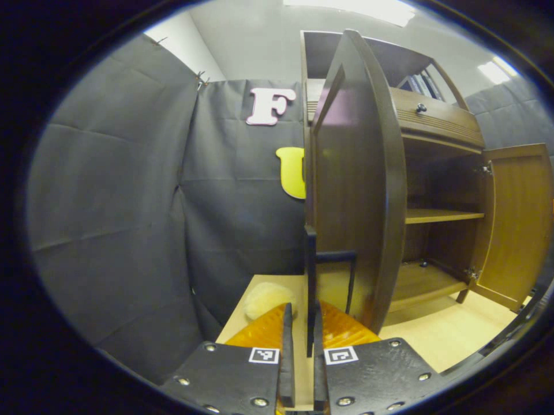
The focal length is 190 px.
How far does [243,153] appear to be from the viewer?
36.81 inches

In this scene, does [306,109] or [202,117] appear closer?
[306,109]

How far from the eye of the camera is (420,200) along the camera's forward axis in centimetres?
63.0

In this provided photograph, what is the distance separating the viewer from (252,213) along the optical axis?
3.033ft

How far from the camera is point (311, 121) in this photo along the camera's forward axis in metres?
0.344

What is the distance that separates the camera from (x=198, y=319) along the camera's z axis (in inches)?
31.77

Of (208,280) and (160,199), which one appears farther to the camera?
(208,280)

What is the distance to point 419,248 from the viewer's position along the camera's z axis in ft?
2.170

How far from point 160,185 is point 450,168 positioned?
4.058ft

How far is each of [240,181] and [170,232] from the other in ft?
1.468

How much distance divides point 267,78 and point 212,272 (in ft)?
4.914

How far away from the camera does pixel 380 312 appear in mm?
94

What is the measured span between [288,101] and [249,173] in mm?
591

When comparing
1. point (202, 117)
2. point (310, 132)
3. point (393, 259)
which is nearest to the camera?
point (393, 259)

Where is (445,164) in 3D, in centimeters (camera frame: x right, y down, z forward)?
(68.3, -20.8, 50.1)

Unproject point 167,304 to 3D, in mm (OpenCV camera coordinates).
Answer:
(-494, 465, 593)

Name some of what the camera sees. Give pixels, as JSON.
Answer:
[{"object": "handle", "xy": [309, 288]}]

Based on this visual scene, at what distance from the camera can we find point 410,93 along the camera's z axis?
0.310 meters
